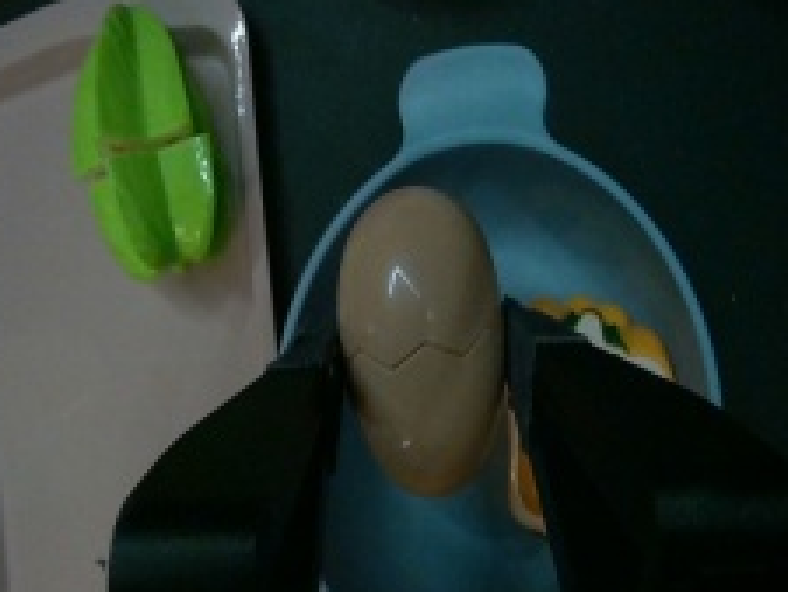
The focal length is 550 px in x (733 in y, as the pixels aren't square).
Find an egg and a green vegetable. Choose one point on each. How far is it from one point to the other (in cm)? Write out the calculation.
Egg: at (415, 345), depth ≈ 11.5 cm
Green vegetable: at (155, 134), depth ≈ 18.2 cm
Difference in the image plane ≈ 9.6 cm
Depth difference = 18.2 - 11.5 = 6.7 cm
Straight-line distance = sqrt(difference in the image plane^2 + depth difference^2) = sqrt(9.6^2 + 6.7^2) = 11.7 cm
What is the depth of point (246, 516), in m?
0.073
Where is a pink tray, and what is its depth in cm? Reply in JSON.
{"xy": [89, 352], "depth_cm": 22.6}
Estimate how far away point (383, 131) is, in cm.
20.2
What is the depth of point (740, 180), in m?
0.178
